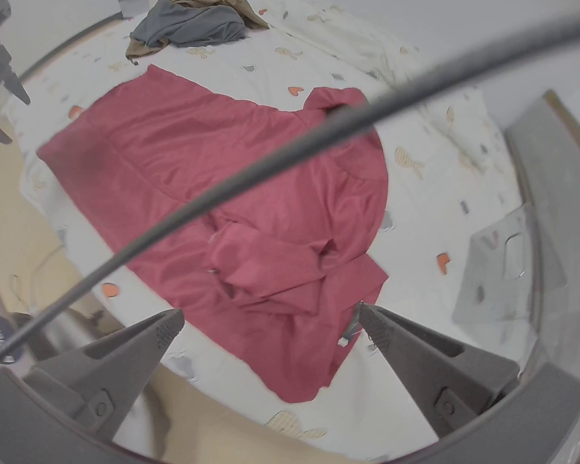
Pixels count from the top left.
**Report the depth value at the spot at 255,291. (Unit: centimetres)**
Depth: 19.0 cm.

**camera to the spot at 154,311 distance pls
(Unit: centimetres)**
It's roughly 20.8 cm from the lens.

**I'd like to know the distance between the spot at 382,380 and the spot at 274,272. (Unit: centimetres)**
About 22.8 cm apart.

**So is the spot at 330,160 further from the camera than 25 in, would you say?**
No

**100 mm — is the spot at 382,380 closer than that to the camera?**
No

